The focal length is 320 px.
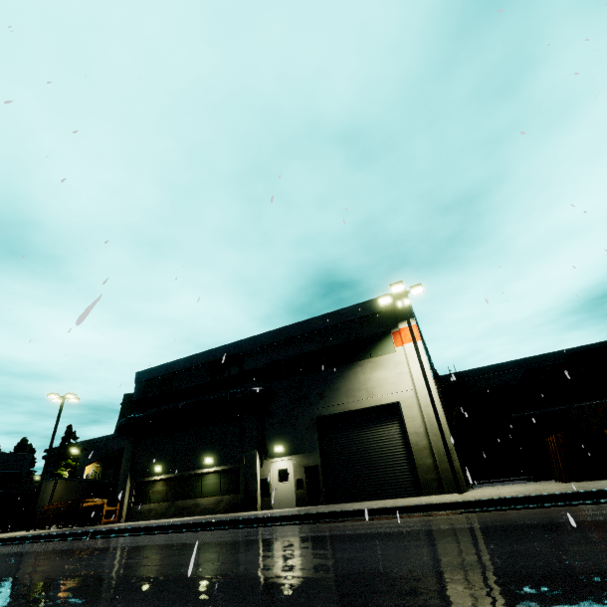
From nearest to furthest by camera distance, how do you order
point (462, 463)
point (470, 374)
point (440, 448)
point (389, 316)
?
point (440, 448)
point (389, 316)
point (462, 463)
point (470, 374)

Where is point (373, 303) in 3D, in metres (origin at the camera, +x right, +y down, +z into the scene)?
(4.46, 0.12, 20.28)

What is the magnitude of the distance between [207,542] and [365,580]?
6.69 m

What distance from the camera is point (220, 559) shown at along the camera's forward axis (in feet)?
19.0

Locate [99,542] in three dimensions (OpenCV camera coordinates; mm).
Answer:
(-7701, 9107, 11674)

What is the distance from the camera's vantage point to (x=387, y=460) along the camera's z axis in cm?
1655

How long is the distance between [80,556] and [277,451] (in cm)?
1168

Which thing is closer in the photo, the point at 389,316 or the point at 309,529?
the point at 309,529

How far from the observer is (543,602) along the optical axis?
2531 mm

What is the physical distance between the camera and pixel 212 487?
19.9 m

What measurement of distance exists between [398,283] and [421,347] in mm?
3960

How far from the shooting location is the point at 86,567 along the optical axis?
21.1 ft

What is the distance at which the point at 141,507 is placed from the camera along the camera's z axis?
2131cm

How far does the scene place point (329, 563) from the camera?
4.59 metres

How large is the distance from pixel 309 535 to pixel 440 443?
10.2m

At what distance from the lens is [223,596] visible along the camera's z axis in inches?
139

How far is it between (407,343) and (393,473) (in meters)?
6.83

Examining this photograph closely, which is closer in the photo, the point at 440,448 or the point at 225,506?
the point at 440,448

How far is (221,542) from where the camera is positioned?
26.6 feet

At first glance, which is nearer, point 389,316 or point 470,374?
point 389,316

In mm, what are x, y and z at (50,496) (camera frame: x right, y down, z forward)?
(-23163, 17836, 28380)

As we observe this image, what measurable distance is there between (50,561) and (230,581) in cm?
728

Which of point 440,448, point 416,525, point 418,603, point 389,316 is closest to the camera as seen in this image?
point 418,603
